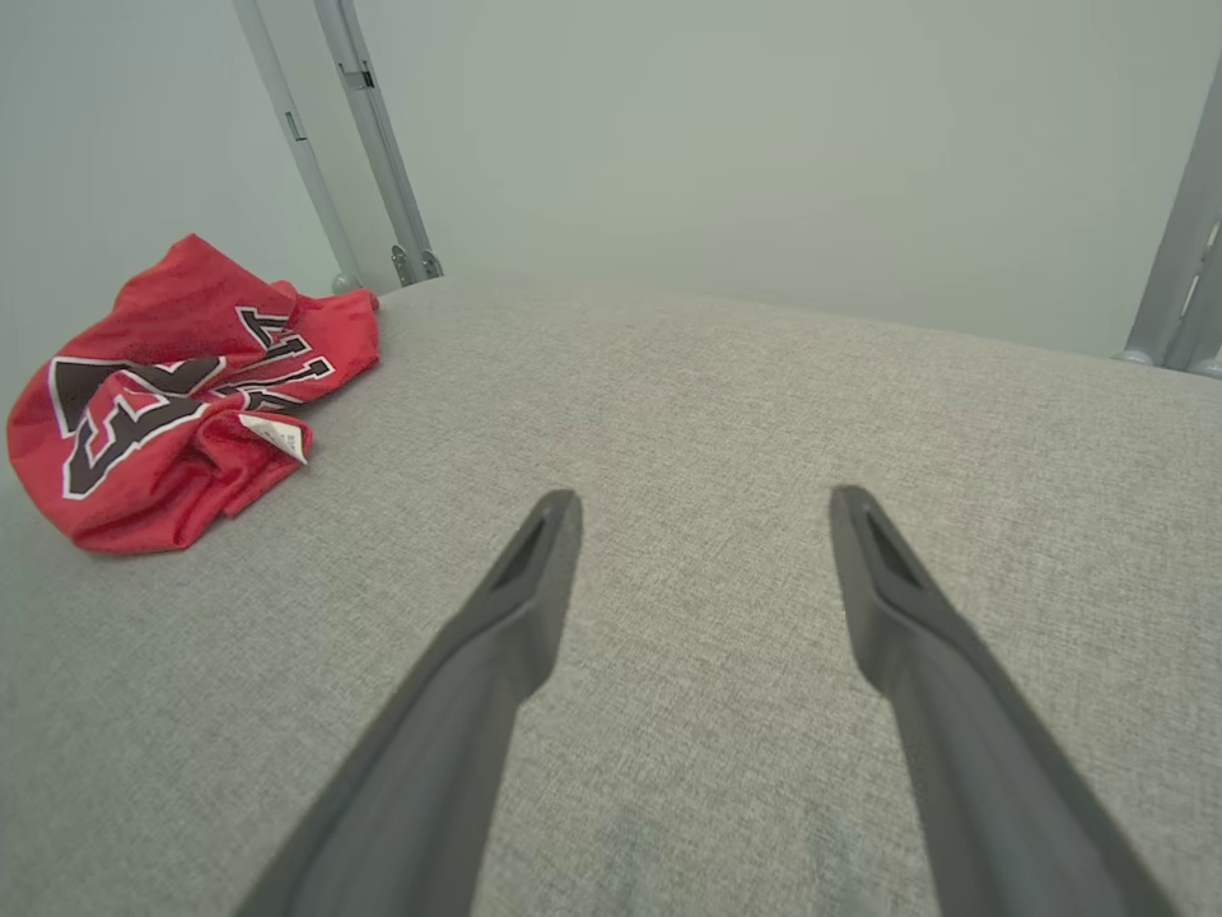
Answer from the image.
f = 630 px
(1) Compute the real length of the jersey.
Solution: 16.0 centimeters.
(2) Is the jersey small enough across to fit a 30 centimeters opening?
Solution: Yes.
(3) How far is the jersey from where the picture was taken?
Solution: 27.2 centimeters.
